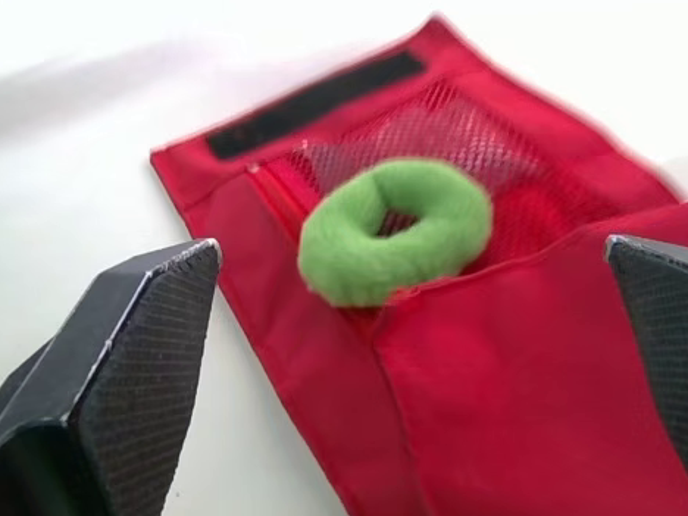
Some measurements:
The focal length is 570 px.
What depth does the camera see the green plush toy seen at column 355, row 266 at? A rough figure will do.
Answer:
20 cm
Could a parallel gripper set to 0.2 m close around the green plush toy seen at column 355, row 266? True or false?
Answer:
true
